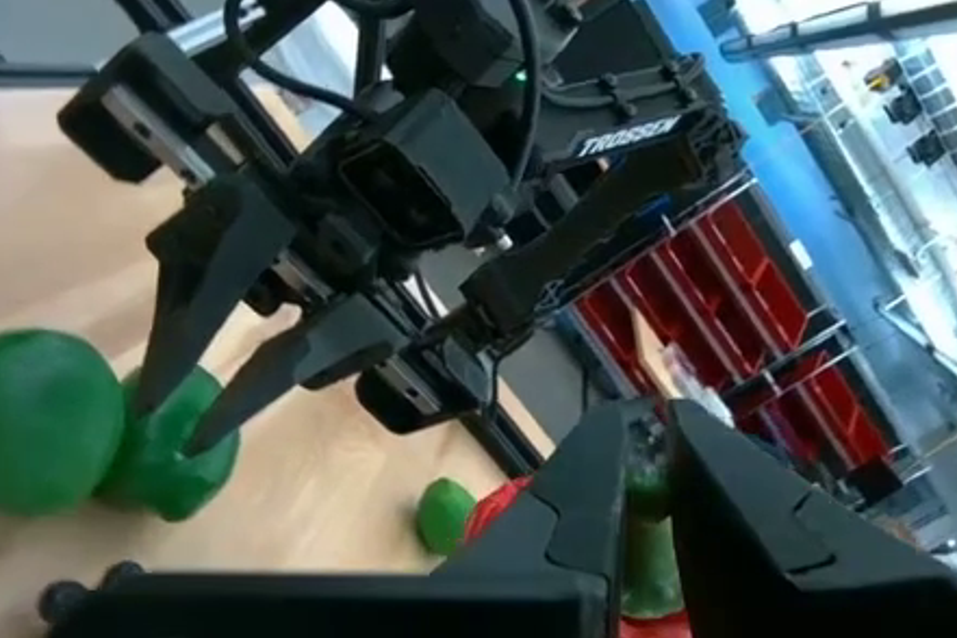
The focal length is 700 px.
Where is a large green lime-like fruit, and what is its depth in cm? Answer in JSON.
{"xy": [27, 400], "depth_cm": 28.5}
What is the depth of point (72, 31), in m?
1.943
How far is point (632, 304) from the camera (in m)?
4.320
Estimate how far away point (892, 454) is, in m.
4.623
